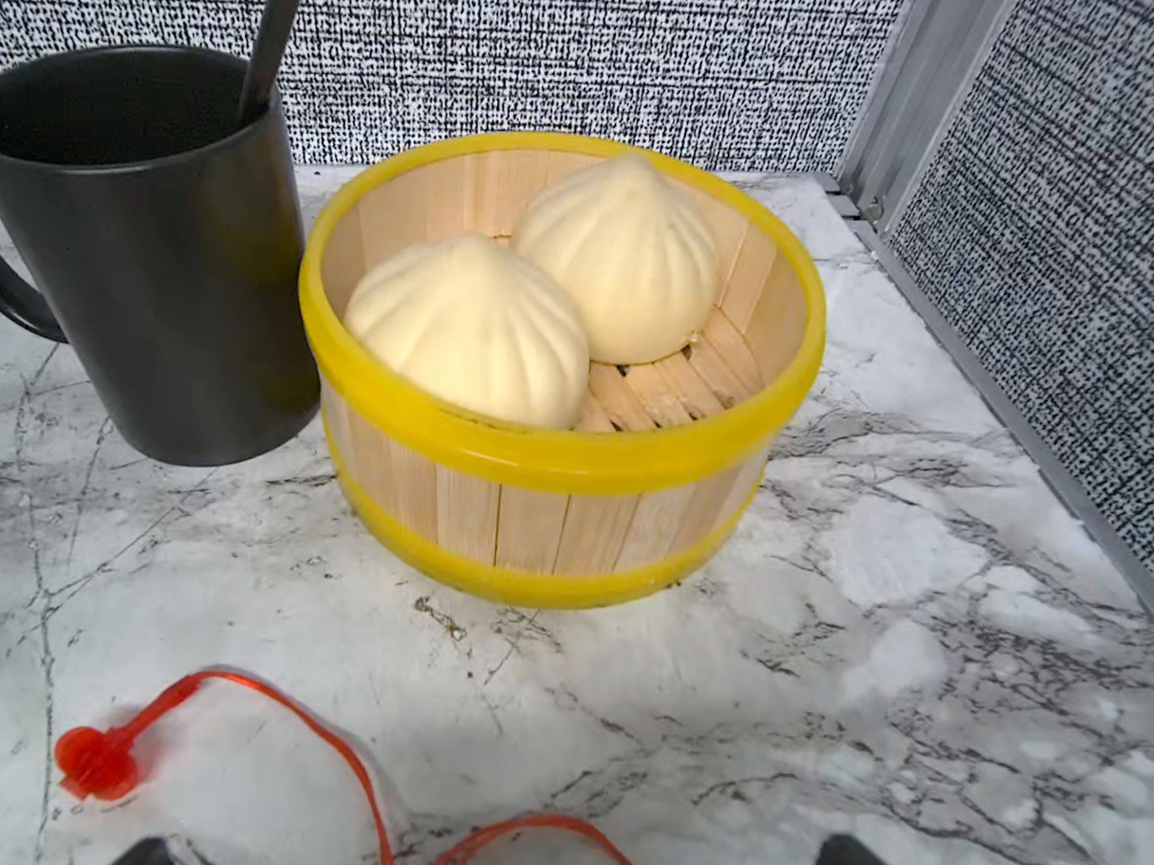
Q1. How wide is the yellow steamer basket @ (548, 519) from the gripper's point of view?
A1. approx. 13.6 cm

